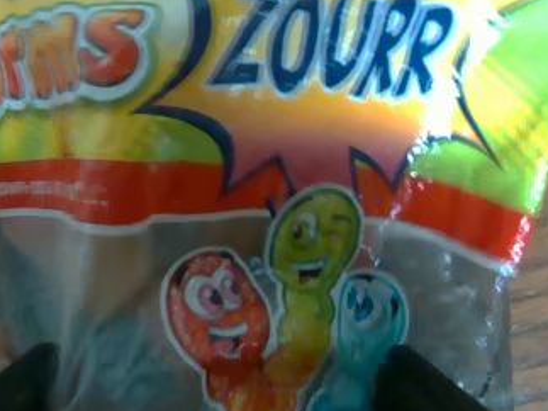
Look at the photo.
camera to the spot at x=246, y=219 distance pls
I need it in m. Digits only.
0.087
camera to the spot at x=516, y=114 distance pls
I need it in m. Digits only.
0.097
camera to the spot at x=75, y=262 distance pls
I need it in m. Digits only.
0.084
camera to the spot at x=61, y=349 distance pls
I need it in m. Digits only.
0.084
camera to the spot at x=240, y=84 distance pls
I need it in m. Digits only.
0.089
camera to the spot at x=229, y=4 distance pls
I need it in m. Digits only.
0.092
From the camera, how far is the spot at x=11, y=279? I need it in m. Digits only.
0.086
